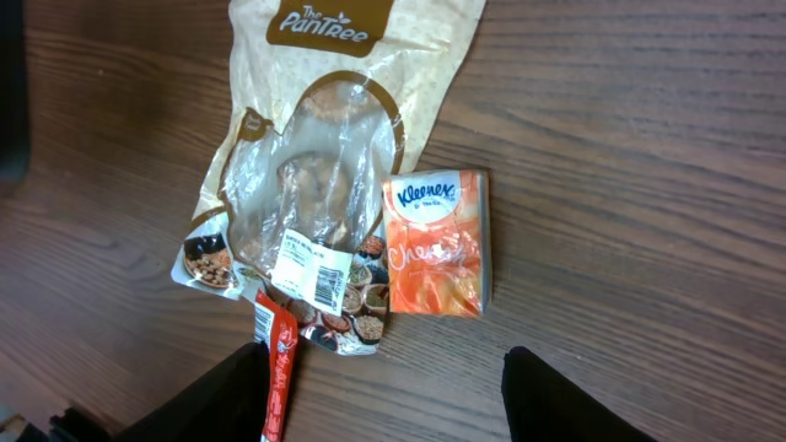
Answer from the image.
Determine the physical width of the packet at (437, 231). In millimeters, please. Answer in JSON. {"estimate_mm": 52}
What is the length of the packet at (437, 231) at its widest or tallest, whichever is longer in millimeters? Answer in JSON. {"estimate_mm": 74}
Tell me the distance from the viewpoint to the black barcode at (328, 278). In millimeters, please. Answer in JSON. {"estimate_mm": 229}
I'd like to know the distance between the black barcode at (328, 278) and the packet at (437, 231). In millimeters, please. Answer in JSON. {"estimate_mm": 71}
